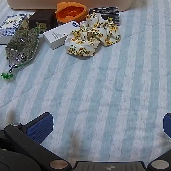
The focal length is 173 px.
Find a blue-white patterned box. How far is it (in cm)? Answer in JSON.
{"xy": [10, 26], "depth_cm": 26.6}
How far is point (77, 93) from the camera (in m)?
0.227
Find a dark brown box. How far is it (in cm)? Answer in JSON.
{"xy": [43, 19], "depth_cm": 26.5}
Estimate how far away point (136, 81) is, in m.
0.240
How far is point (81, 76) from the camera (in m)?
0.240
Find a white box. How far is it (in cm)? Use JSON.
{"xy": [60, 34], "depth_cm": 26.1}
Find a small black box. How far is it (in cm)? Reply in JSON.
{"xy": [105, 12], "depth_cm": 28.2}
